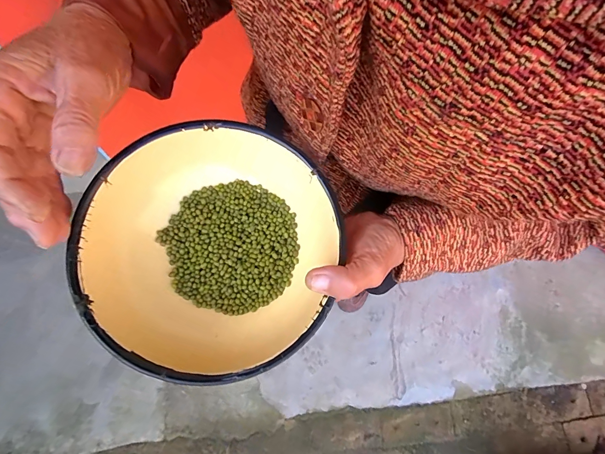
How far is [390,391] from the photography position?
107.1cm

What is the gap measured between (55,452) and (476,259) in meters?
1.238

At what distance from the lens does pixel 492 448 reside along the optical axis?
1017 mm

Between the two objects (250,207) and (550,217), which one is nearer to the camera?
(550,217)

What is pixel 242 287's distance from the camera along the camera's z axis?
283 mm

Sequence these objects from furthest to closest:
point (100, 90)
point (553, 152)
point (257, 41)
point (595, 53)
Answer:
point (257, 41) > point (100, 90) > point (553, 152) > point (595, 53)

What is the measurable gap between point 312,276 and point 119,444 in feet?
3.685

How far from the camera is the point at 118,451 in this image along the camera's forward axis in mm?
1072

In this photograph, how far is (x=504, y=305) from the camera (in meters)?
1.106

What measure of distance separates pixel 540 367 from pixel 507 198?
1140 millimetres

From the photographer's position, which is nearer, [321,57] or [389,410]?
[321,57]

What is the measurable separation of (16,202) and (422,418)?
46.95 inches

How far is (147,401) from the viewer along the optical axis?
1.048 metres

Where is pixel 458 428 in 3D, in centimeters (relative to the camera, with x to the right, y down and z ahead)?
(49.6, 63.4, 104.0)

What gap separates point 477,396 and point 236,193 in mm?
1126

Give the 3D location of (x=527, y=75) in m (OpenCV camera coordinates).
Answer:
(0.097, -0.065, 0.140)

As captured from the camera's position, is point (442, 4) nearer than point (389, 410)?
Yes

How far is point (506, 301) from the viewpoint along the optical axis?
110.7 centimetres

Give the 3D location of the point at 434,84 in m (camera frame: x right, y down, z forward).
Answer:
(0.065, -0.069, 0.161)

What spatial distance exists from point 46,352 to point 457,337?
1278mm

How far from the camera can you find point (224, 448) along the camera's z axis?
104.7 cm

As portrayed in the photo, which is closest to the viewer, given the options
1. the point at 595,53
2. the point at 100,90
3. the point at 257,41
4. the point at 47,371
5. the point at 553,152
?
the point at 595,53

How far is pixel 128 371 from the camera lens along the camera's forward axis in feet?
3.506
